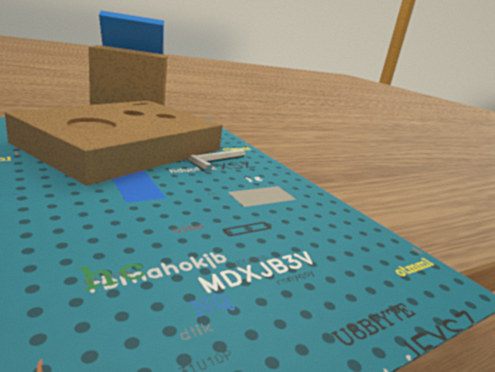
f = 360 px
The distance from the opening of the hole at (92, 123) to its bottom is 0.3 centimeters.
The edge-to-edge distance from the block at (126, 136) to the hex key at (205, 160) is 0.8 centimeters.
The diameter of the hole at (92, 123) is 3.5 centimeters.
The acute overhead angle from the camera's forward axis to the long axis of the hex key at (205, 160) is 43°.
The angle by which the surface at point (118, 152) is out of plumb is 0°.
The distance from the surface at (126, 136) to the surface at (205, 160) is 6.7 centimeters.
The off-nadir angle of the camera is 67°.
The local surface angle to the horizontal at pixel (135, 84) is 90°.
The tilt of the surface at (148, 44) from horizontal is 66°.
